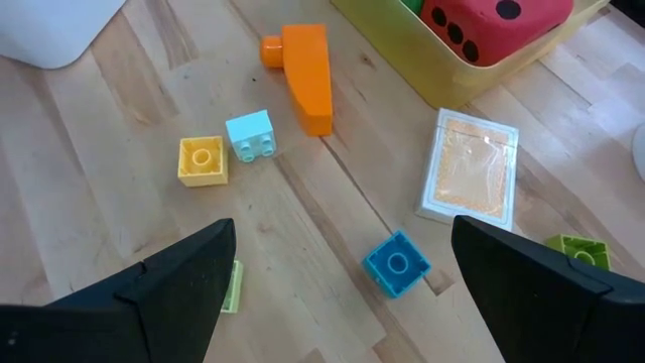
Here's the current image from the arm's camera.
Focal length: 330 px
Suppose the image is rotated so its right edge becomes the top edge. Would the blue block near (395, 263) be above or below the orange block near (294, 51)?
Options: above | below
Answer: above
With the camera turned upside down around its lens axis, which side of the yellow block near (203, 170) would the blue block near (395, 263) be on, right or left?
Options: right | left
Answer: left
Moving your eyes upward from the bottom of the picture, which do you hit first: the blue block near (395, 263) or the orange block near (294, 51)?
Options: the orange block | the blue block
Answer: the blue block
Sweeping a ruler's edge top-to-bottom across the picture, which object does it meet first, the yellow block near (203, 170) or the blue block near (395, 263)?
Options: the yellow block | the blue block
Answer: the yellow block
